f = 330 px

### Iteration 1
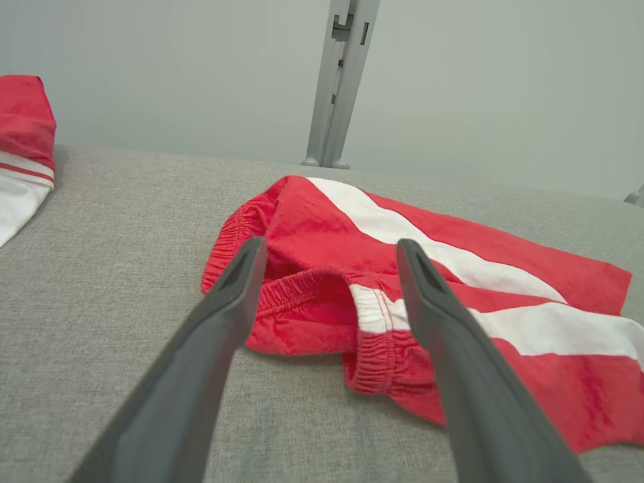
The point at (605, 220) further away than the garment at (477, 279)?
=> Yes.
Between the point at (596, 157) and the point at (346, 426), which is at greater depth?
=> The point at (596, 157).
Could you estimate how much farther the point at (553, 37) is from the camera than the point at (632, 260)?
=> ~10.5 inches.
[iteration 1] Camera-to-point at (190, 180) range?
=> ~12.3 inches.

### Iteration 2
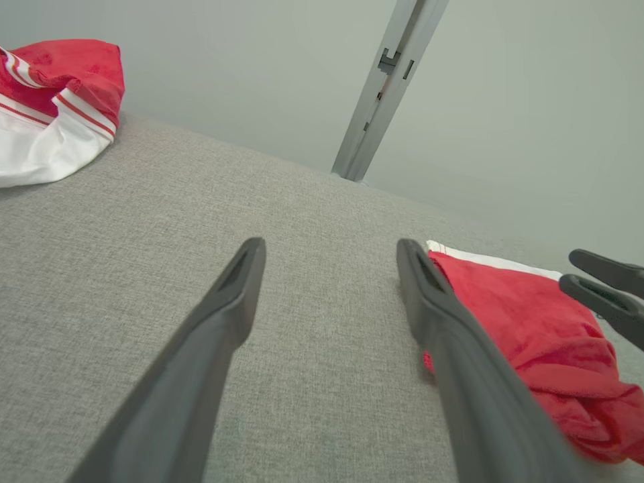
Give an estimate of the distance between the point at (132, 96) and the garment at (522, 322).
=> ~28.1 inches.
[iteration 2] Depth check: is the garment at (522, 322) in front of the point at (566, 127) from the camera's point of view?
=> Yes.
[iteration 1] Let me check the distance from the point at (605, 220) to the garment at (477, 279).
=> ~13.9 inches.
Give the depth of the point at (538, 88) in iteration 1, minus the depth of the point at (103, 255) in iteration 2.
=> 18.9 inches.
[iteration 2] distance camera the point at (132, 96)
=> ~23.8 inches.
